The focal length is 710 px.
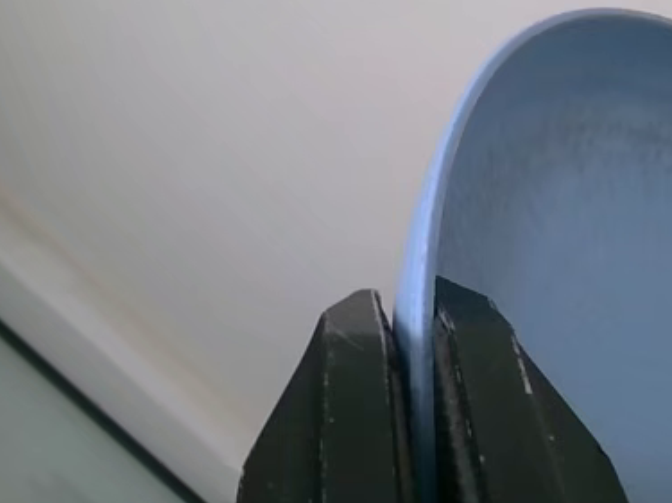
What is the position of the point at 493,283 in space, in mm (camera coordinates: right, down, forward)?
(27, 6, 123)

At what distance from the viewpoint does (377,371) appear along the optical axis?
71 mm

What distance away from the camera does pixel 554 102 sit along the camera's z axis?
144mm

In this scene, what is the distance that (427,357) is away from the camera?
0.250 ft

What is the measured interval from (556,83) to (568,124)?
0.01m

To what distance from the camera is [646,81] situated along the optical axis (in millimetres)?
160

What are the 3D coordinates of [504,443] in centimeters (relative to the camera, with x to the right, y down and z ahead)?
(1.5, 1.8, 6.5)

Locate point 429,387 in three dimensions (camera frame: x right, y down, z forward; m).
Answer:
(0.010, 0.014, 0.074)

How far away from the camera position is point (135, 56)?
2.960 feet

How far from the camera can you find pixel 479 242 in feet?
0.40

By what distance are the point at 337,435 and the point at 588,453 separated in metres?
0.02

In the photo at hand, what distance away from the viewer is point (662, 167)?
16.6 cm

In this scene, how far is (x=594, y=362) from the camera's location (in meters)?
0.14

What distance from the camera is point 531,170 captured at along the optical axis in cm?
13.8

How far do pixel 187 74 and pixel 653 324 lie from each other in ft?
2.61
